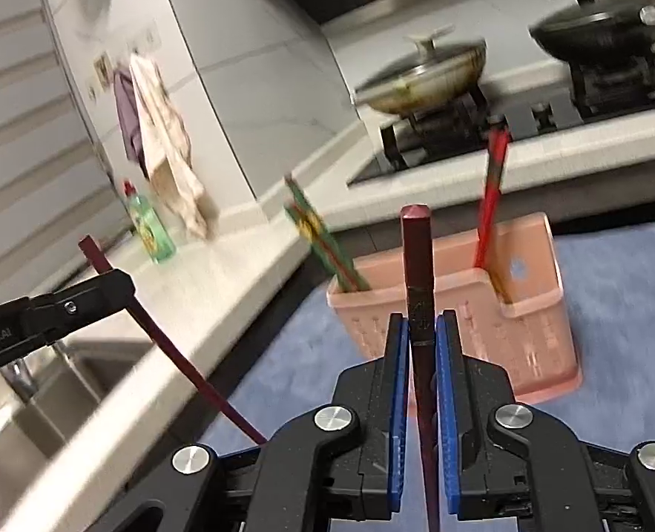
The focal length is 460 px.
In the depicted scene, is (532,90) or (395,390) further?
(532,90)

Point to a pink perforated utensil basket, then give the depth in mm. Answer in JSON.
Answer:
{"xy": [496, 311], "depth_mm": 326}

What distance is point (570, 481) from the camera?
0.060 metres

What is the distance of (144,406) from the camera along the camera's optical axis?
21.30 inches

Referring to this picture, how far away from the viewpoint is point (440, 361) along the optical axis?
102 millimetres

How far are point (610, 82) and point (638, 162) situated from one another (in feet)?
0.941

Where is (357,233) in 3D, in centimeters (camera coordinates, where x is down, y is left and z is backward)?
(-6.3, -5.9, -89.6)

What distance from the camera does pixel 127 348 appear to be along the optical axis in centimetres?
74.5

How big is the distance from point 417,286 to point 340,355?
0.459 m

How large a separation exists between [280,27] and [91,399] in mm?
1010

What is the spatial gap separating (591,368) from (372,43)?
3.793 feet

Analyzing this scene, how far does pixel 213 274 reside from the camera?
86.7 cm

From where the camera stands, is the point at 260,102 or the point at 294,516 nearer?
the point at 294,516

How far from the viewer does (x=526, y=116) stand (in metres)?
0.851

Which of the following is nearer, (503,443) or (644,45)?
(503,443)

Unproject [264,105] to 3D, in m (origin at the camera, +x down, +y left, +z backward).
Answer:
(-0.365, 0.157, -1.022)

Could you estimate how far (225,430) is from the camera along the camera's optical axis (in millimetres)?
529

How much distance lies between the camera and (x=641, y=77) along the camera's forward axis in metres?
0.705
